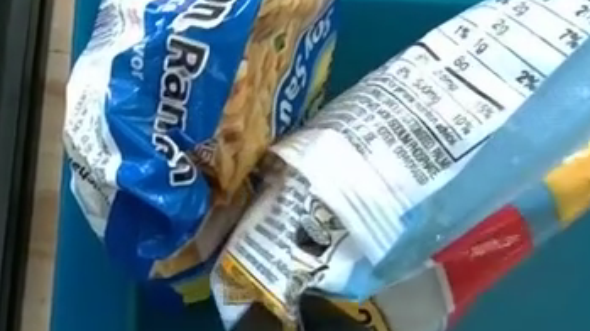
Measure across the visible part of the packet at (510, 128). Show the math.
Actual span ≈ 4.7 cm
Opposite edges: (430, 34), (582, 213)
Apparent span = √((582 − 430)² + (213 − 34)²) = 235 px
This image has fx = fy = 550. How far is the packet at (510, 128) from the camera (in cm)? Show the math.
Distance from the camera = focal length × actual span / apparent span = 550 × 4.7 / 235 = 11.0 cm
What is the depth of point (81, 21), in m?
0.156
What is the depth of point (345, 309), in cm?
10.3
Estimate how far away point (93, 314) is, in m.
0.166
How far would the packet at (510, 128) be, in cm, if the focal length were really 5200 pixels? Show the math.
Distance from the camera = focal length × actual span / apparent span = 5200 × 4.7 / 235 = 104.0 cm
